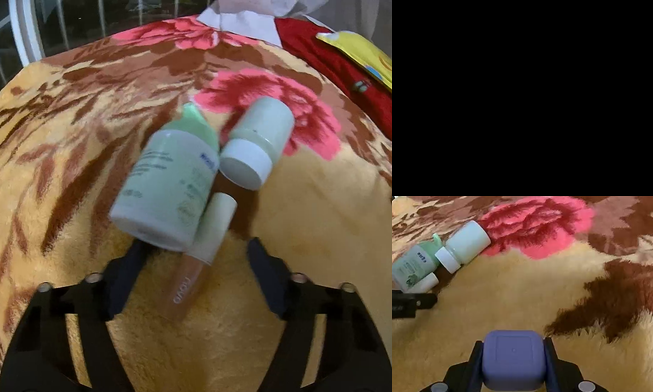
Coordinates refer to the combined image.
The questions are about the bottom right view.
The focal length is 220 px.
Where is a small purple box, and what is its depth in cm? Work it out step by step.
Location: (513, 360)
Edge pixels: (482, 361), (545, 361)
Apparent size = 545 - 482 = 63 px
Actual size ≈ 3.0 cm
Depth = focal length · actual size / apparent size = 220 · 3.0 / 63 = 10.5 cm
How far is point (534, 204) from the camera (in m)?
0.345
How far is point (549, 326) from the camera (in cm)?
15.6
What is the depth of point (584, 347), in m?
0.133
